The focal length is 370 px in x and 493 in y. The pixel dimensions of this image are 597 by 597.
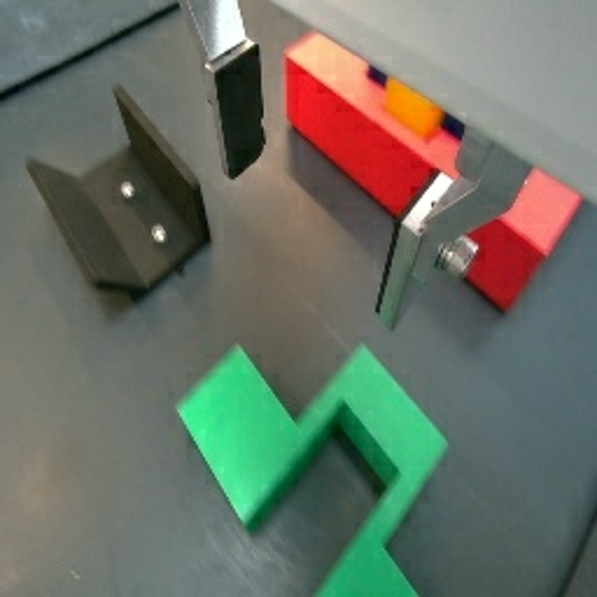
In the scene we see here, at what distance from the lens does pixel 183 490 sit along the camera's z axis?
21.2cm

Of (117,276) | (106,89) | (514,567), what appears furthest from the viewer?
(106,89)

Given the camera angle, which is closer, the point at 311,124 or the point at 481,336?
the point at 481,336

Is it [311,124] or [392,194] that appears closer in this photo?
[392,194]

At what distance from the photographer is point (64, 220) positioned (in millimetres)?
252

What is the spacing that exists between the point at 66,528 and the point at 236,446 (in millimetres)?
106

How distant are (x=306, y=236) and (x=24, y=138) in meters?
0.29

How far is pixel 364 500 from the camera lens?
8.23 inches

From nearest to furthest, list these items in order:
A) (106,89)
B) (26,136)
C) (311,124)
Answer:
(311,124)
(26,136)
(106,89)

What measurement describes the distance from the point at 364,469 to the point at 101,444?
0.16m

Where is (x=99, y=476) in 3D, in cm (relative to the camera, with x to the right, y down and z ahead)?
(-11.5, 8.0, 21.6)

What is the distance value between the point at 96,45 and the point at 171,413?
35.5cm

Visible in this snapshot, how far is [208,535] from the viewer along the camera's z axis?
20.2 centimetres

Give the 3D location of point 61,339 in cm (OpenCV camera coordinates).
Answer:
(-16.3, 2.2, 25.6)

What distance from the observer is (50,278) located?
278 millimetres

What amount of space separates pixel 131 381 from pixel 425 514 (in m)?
0.19

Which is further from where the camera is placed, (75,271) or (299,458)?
(75,271)

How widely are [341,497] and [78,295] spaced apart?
21.8 centimetres

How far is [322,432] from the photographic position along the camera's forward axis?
20.8 centimetres

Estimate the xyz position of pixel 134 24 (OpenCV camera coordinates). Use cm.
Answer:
(-18.6, -24.2, 42.4)

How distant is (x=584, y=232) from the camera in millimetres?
293

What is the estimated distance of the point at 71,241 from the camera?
24.5 centimetres

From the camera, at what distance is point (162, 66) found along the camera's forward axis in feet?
1.31
